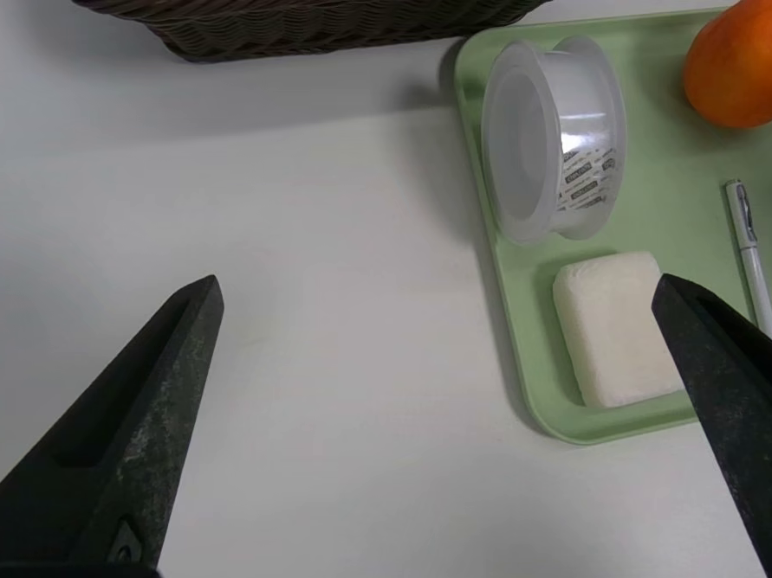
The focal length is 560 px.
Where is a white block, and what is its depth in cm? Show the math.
Pixel: (626, 373)
Endpoints: (602, 258), (631, 403)
Apparent size = sqrt((631 - 602)**2 + (403 - 258)**2) = 148 px
Physical size ~ 8.4 cm
Distance from the camera = focal length * physical size / apparent size = 560 * 8.4 / 148 = 31.8 cm
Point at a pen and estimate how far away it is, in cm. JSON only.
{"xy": [734, 189], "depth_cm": 36.2}
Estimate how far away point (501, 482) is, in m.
0.324
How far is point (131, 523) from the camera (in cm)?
7.7
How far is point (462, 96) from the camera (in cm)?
35.6
